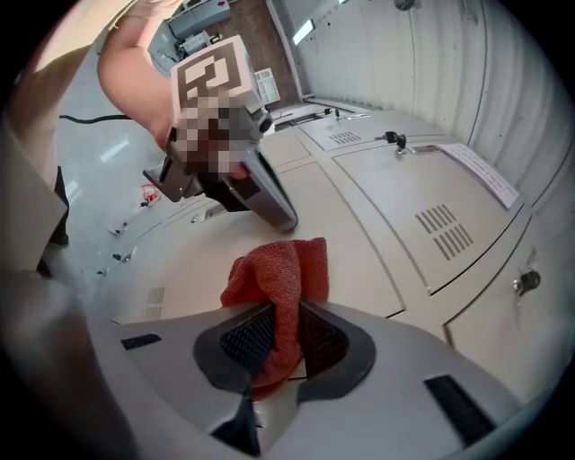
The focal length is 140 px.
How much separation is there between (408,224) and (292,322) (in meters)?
0.16

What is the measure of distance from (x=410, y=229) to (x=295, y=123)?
12.781 feet

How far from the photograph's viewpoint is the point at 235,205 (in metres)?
0.17

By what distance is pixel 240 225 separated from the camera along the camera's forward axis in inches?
7.82

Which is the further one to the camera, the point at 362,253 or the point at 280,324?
the point at 362,253

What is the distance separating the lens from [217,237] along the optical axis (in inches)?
7.82

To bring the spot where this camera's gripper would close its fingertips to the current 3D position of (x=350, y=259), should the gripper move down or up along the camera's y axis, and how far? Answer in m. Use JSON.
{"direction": "up", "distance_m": 0.023}

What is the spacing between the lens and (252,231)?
0.18 m

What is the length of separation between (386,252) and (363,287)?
44mm

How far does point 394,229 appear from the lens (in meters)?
0.13

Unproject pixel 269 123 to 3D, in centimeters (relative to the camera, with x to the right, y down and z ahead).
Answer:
(-2.1, -12.0, 13.0)

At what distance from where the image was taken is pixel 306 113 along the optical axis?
2.99 metres

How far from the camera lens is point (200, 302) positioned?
142 mm

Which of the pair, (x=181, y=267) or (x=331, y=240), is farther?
(x=181, y=267)

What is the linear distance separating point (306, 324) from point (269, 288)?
0.04 metres

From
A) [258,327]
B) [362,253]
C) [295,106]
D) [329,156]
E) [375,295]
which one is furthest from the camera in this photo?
[295,106]

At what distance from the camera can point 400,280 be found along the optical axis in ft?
0.33

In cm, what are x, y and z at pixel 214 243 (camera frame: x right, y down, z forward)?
(-11.5, 2.1, 19.4)

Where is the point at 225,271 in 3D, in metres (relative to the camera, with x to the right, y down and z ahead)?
(-0.079, 0.054, 0.158)

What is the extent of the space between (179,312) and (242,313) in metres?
0.15

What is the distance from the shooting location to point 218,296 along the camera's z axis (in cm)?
14.1

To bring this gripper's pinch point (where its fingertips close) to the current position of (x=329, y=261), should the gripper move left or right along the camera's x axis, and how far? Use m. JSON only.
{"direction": "right", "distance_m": 0.048}

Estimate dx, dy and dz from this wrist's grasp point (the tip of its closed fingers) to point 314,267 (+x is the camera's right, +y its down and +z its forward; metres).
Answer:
(0.030, -0.019, 0.010)

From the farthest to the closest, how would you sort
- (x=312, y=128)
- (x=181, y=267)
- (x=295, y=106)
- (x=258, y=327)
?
(x=295, y=106) > (x=312, y=128) > (x=181, y=267) > (x=258, y=327)

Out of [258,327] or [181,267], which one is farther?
[181,267]

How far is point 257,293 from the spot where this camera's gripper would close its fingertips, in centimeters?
1.9

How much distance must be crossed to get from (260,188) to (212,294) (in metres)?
0.14
